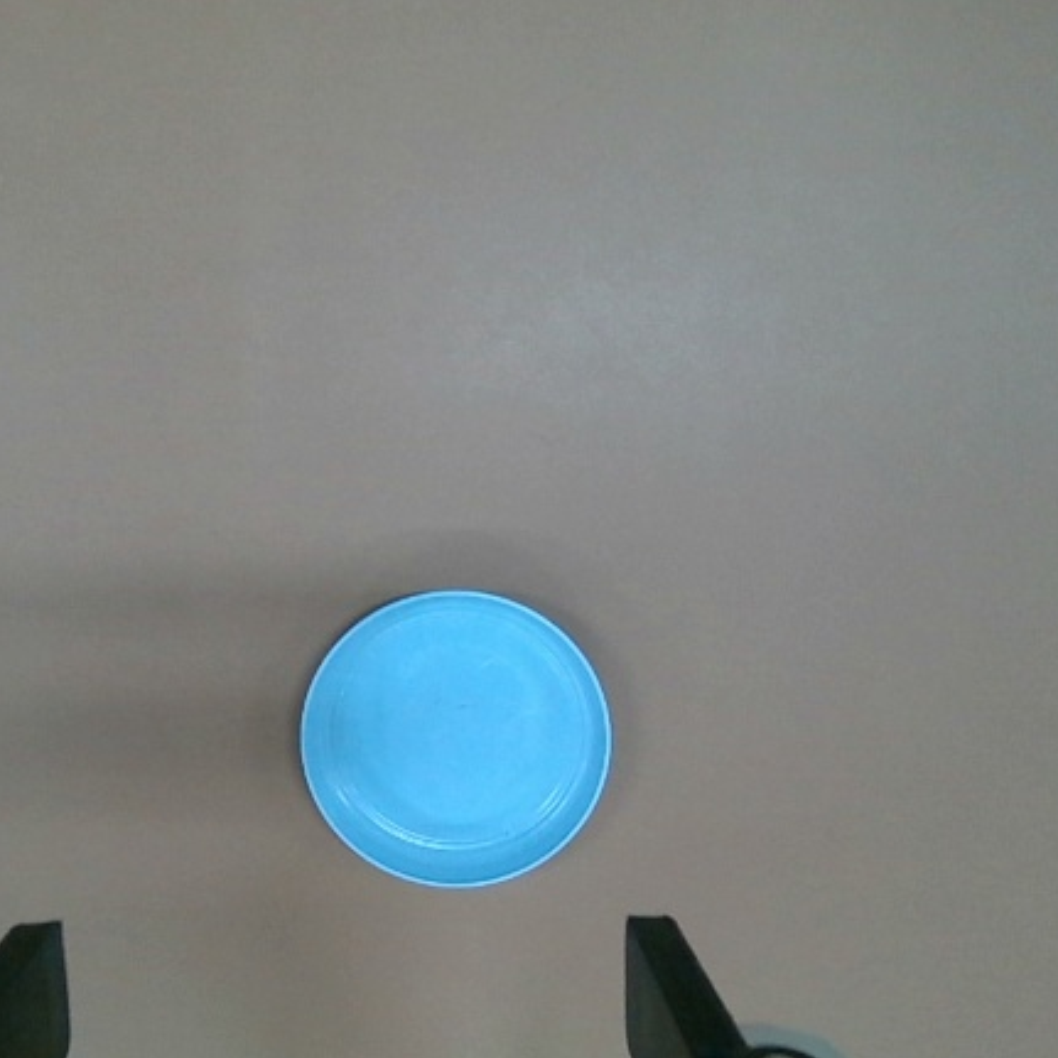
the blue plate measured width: 19.6 centimetres.
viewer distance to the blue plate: 62.8 centimetres.
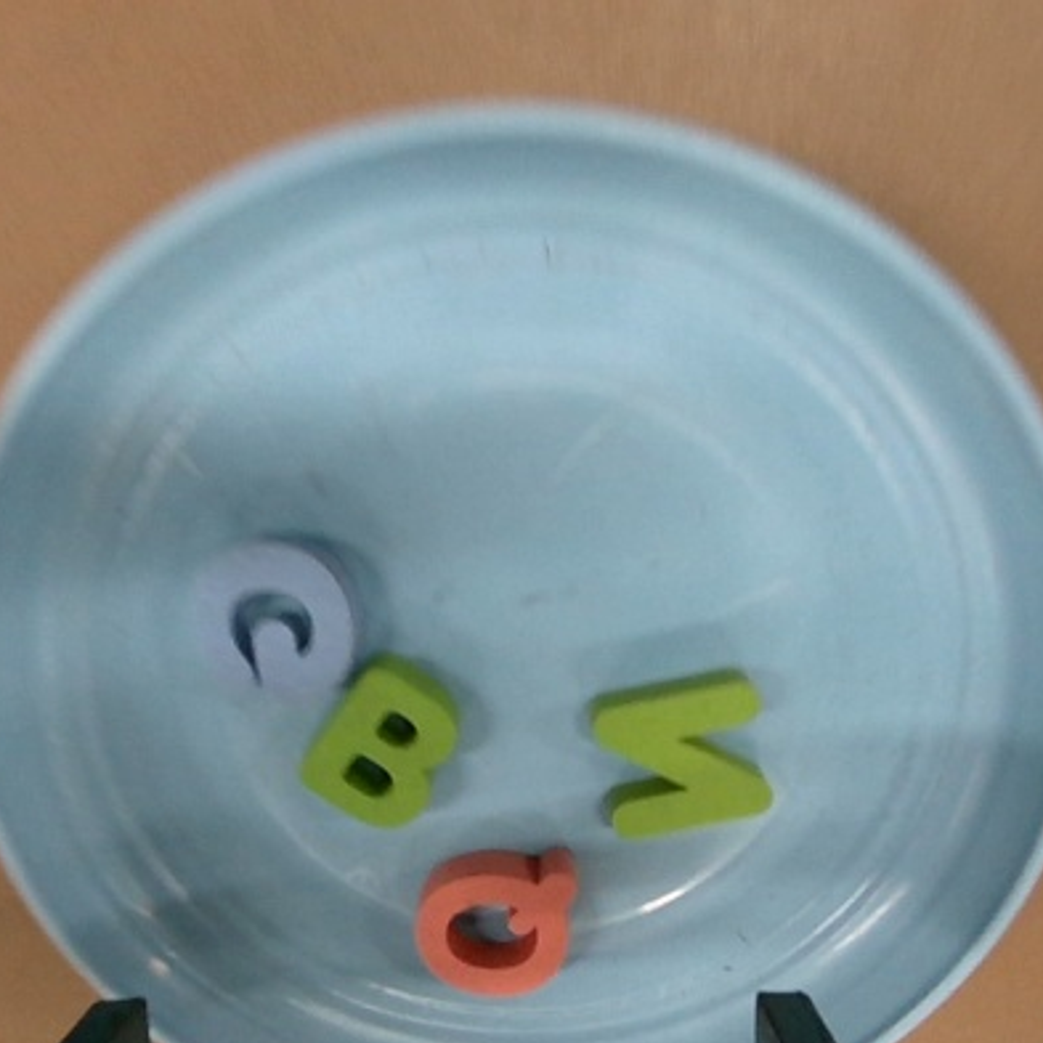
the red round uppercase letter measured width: 3.1 centimetres.
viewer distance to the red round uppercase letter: 20.6 centimetres.
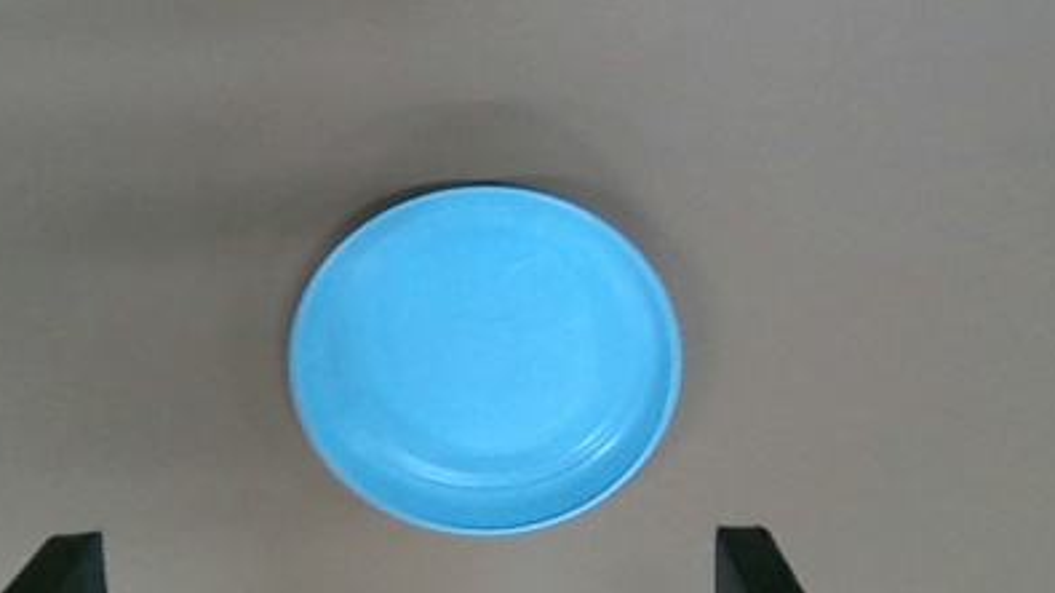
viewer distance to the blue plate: 54.6 centimetres.
